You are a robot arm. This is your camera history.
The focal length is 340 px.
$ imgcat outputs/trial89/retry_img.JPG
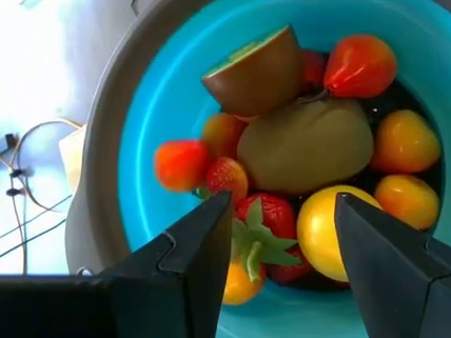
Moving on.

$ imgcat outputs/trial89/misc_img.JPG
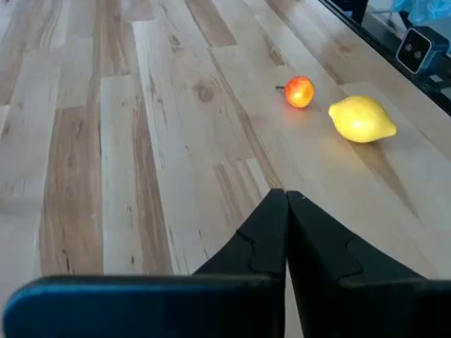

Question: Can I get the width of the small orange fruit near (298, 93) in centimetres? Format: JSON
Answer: {"value_cm": 3.1}

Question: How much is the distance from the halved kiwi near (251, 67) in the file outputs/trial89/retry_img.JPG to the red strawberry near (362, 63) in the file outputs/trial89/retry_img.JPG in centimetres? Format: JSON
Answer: {"value_cm": 4.9}

